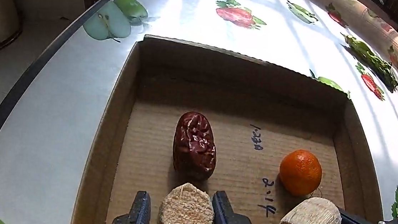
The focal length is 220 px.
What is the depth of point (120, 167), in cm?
13.4
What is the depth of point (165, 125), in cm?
15.2
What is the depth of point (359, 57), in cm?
29.9
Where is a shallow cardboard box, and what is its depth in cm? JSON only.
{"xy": [115, 98], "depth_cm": 12.1}
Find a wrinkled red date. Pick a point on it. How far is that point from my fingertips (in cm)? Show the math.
Where the fingertips would meet: at (181, 196), depth ≈ 13.1 cm
Wrinkled red date: at (194, 145), depth ≈ 11.9 cm
Forward = object depth - fingertip depth = 11.9 - 13.1 = -1.2 cm
Right of the fingertips ≈ 0.7 cm
Down from the fingertips ≈ -3.2 cm
Total distance = sqrt(forward^2 + right^2 + down^2) = sqrt((-1.2)^2 + 0.7^2 + (-3.2)^2) = 3.5 cm
